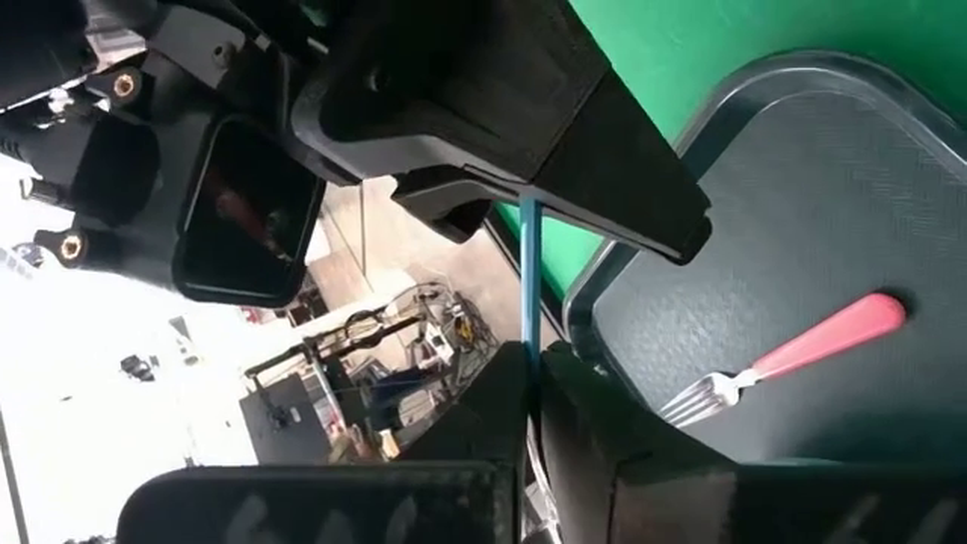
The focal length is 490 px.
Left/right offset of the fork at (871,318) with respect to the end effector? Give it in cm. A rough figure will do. 19 centimeters right, more or less.
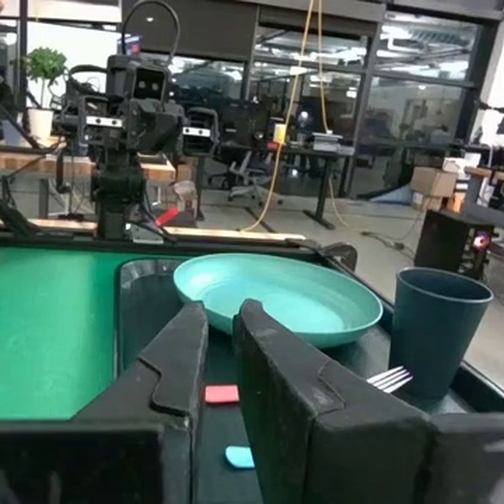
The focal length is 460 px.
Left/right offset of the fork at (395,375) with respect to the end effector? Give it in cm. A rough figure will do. 18 centimeters right, more or less.
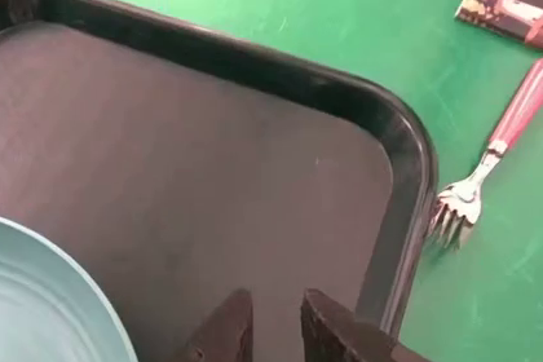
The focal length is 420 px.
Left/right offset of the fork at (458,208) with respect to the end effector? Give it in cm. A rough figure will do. 12 centimeters right, more or less.
